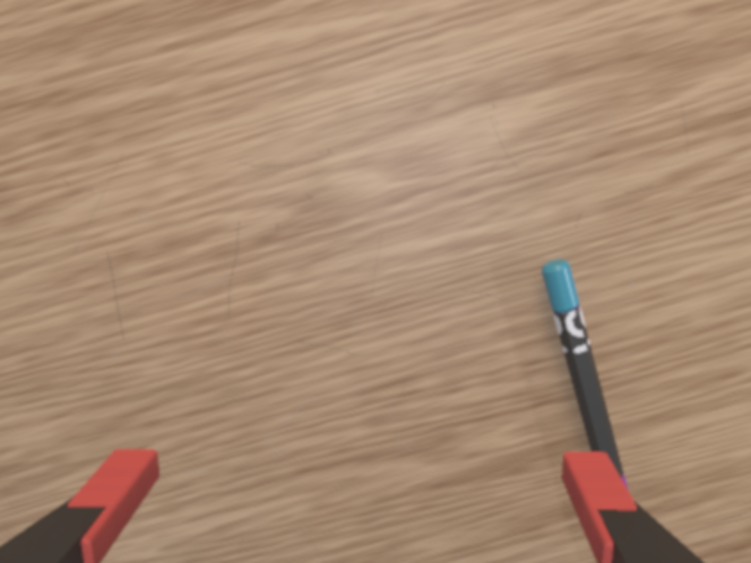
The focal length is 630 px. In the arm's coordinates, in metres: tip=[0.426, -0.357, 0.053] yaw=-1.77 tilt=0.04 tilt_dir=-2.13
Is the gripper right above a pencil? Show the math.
Pencil: pixel (579, 359)
Spot straight below the gripper: (364, 394)
Error right in the image ≈ 0.058 m
Error up in the image ≈ 0.013 m
Image right, in the arm's axes = (cos(yaw), sin(yaw)) = (cos(-1.77), sin(-1.77)) = (-0.198, -0.980)
Image up, in the arm's axes = (-sin(yaw), cos(yaw)) = (0.980, -0.198)
Move = error right · image right + error up · image up = 0.058 · (-0.198, -0.980) + 0.013 · (0.980, -0.198) = (0.001, -0.059) m
Target = tip + move = (0.426, -0.357) + (0.001, -0.059) = (0.427, -0.416) m
Distance to move = √(0.001² + (-0.059)²) = 0.059 m
Lined up (within 0.02 m)? 0.059 ≥ 0.02, so no
